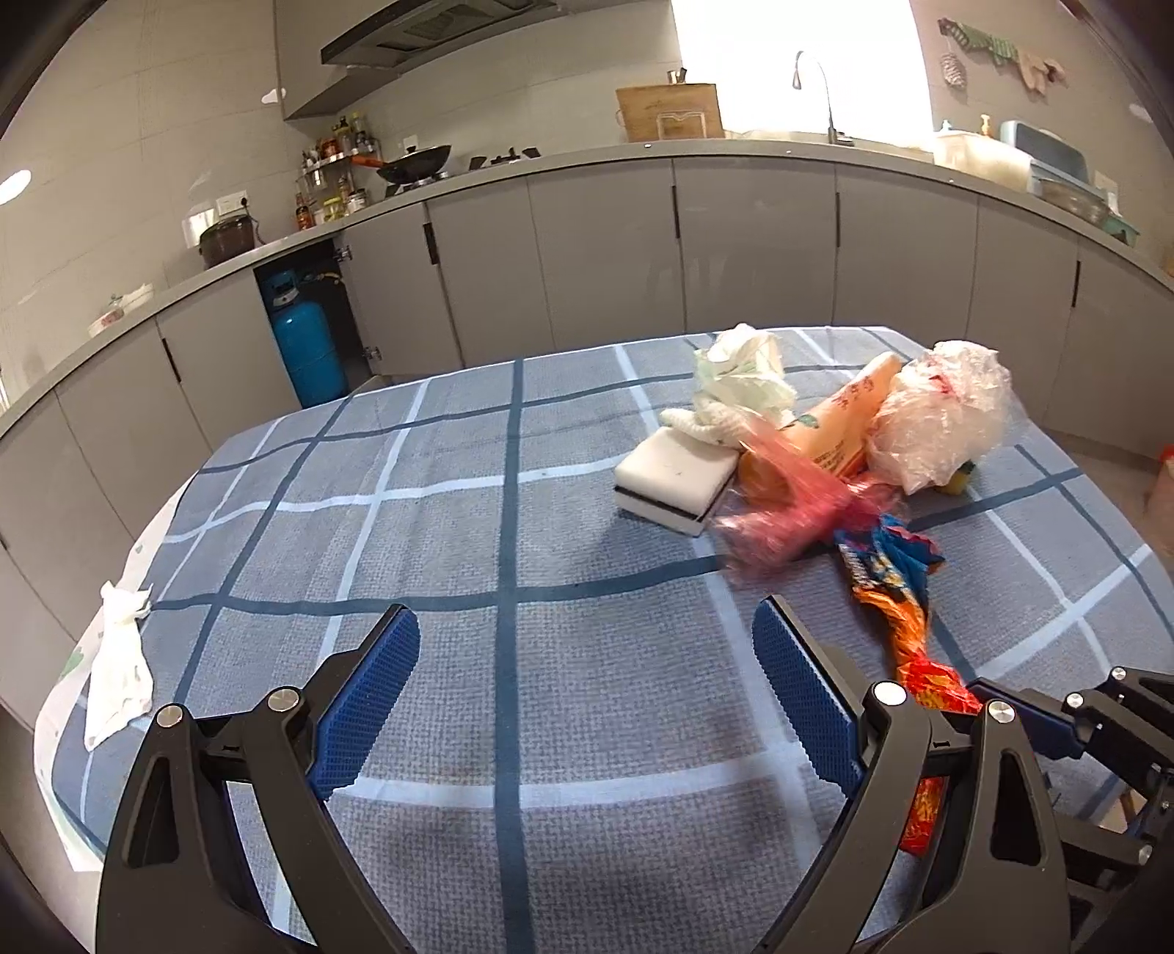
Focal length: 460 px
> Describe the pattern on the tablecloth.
light and dark blue checked lines
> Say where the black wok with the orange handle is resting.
on the stove
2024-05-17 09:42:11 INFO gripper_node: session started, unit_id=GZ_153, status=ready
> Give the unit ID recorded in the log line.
GZ_153
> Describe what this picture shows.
A robot's gripper reaches over a table with a blue checked cloth and a pile of crumpled wrappers and other items, in a kitchen with grey cabinets.
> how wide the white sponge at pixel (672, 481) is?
About 5.8 centimeters
